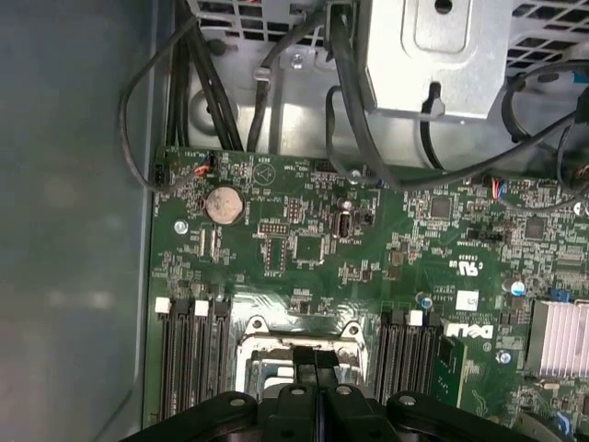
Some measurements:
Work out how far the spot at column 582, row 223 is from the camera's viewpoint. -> The depth is 21.7 cm.
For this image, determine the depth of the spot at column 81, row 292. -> 14.1 cm.
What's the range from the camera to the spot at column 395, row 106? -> 12.4 cm from the camera.
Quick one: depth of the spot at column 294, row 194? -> I'd say 20.8 cm.
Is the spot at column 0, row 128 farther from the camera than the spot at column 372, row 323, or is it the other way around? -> That would be the spot at column 372, row 323.
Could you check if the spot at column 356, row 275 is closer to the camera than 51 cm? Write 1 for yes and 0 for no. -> 1
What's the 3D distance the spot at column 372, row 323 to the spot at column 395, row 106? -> Approximately 13.6 cm.
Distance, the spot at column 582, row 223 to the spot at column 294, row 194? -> They're about 17.4 cm apart.
